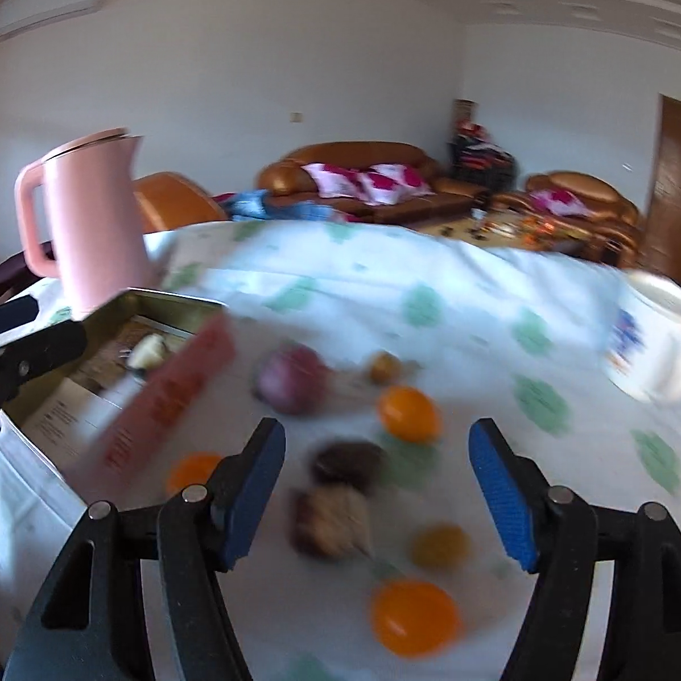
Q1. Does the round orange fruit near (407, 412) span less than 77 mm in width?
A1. yes

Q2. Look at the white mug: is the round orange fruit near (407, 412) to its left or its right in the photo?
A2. left

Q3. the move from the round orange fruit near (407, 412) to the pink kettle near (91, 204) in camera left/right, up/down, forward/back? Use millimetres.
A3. 348 mm left, 199 mm up, 69 mm forward

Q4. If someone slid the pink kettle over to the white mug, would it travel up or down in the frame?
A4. down

